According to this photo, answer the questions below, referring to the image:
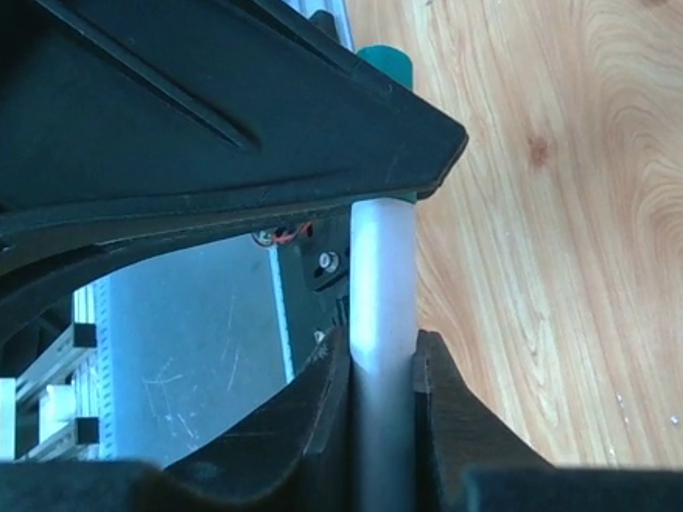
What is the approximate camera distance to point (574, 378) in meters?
0.298

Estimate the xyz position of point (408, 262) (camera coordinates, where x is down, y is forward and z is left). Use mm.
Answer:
(1, 124, -13)

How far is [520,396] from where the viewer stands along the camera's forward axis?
1.052 ft

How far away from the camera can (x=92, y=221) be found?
115mm

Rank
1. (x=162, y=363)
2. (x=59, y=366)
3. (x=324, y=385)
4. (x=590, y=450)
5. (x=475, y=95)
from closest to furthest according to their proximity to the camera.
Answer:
1. (x=324, y=385)
2. (x=590, y=450)
3. (x=475, y=95)
4. (x=162, y=363)
5. (x=59, y=366)

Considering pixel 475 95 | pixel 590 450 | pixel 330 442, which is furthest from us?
pixel 475 95

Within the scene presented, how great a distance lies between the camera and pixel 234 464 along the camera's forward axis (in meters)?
0.076

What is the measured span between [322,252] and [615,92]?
0.220 metres

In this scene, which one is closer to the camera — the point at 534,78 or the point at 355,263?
the point at 355,263

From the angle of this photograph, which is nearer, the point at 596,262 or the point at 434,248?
the point at 596,262

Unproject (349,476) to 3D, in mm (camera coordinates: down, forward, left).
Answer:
(35, 106, -2)

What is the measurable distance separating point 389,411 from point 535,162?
24.7 cm

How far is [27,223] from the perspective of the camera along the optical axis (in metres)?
0.112

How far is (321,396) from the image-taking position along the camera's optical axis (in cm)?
10.2

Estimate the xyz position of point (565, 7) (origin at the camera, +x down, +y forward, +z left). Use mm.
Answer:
(-125, 324, -113)

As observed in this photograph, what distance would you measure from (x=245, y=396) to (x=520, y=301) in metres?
0.270

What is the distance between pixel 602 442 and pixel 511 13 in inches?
8.91

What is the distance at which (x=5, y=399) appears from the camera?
989 mm

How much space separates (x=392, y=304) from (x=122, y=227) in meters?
0.048

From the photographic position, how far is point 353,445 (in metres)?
0.110

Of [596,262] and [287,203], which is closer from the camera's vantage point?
[287,203]

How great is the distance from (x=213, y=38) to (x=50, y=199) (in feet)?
0.130

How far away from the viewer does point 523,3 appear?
13.68 inches
